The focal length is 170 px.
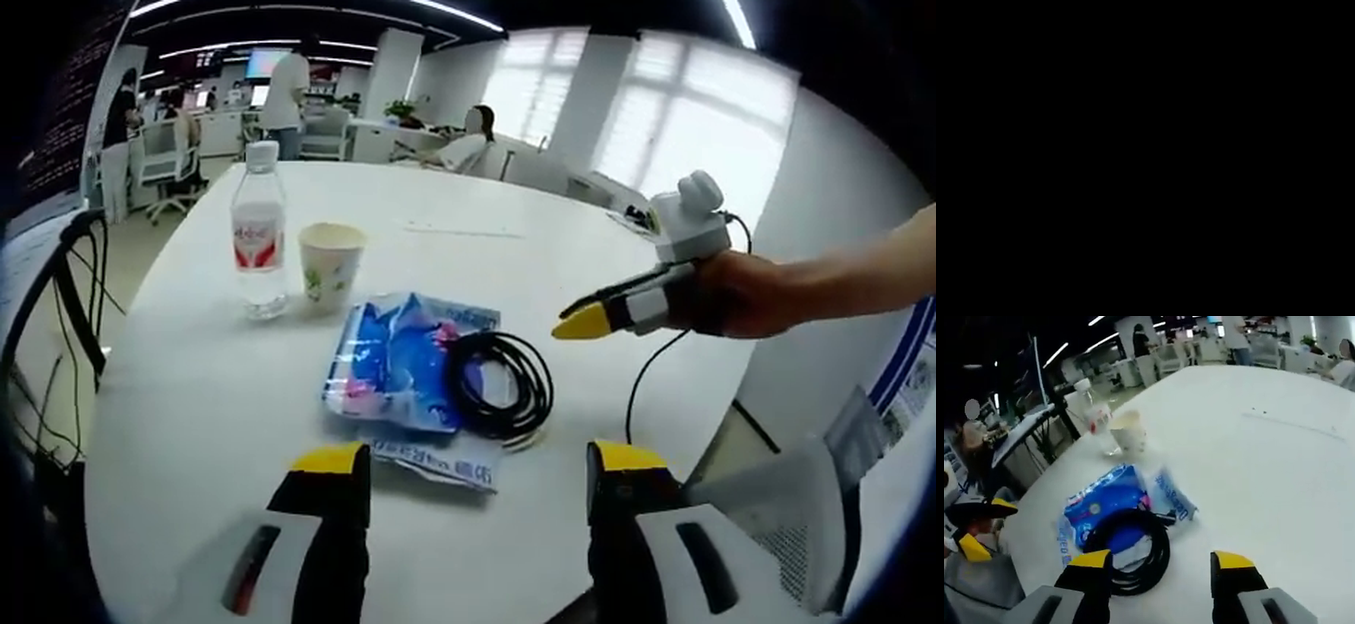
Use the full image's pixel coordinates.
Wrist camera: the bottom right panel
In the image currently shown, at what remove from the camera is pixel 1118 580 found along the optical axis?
16.1 centimetres

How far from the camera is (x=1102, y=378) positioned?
4.057 m

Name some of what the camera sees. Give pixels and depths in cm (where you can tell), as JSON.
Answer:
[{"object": "bottle", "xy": [1098, 422], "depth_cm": 31.7}, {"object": "cable", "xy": [1133, 549]}, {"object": "blue packet", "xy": [1098, 513], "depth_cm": 23.5}]

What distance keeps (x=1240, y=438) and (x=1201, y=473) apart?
118 mm

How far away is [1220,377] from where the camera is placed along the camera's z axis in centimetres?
59.1

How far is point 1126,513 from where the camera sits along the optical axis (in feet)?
0.678

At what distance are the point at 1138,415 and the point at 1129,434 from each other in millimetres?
39

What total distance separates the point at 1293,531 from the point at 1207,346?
14.069 ft

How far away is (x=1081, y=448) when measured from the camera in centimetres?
46.4

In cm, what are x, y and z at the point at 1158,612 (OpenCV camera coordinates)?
(0.8, 15.2, 13.3)

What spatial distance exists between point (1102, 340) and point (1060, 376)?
62.06 inches

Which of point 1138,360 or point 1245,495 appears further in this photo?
point 1138,360

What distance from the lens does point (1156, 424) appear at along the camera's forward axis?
419mm

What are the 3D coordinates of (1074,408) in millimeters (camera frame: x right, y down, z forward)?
(-834, -692, 1664)

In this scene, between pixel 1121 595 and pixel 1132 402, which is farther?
pixel 1132 402

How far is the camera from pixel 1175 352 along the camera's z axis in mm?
2312

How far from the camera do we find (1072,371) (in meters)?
3.969

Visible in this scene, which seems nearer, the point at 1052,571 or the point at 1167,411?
the point at 1052,571
